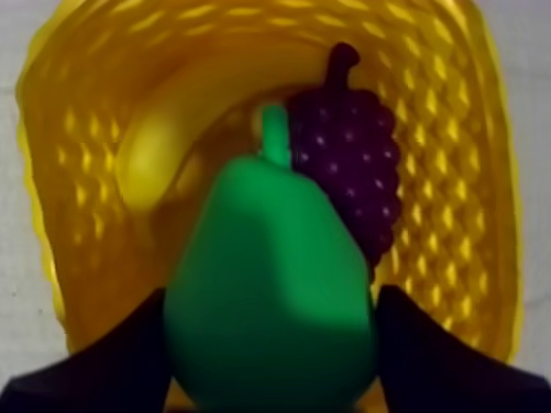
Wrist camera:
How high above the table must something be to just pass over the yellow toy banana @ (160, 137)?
1.7 in
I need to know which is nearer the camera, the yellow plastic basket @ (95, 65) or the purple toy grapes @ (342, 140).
the yellow plastic basket
